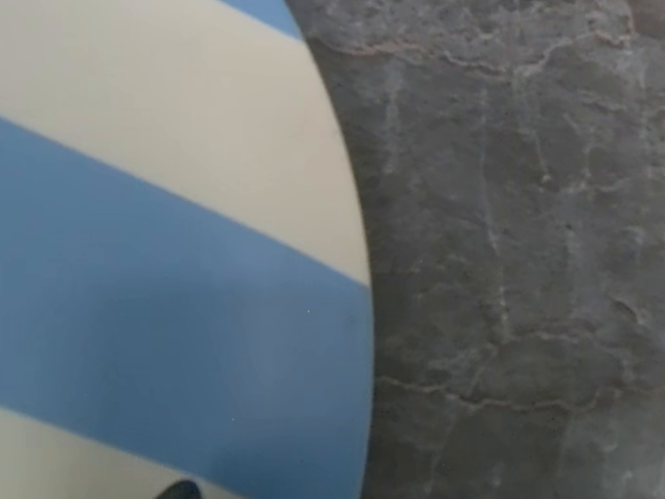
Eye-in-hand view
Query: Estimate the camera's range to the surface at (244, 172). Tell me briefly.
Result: It's roughly 10.9 cm from the lens.
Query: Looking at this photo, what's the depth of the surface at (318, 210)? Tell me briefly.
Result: Estimated at 10.7 cm.
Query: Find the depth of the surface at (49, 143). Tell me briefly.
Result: 11.5 cm, roughly.
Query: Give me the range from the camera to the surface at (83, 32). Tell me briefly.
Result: Estimated at 11.3 cm.
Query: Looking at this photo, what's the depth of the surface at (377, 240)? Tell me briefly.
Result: About 11.7 cm from the camera.
